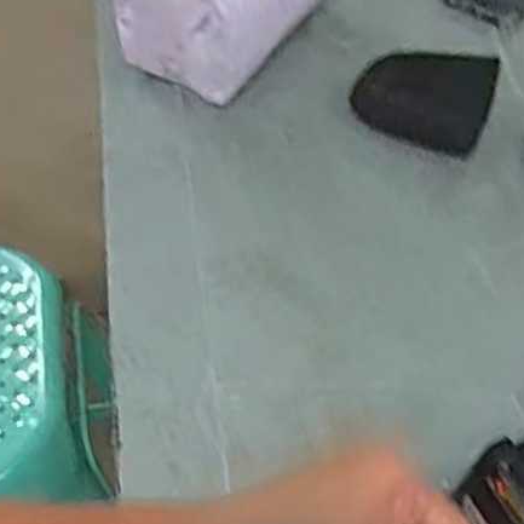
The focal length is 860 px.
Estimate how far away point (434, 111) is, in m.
0.664
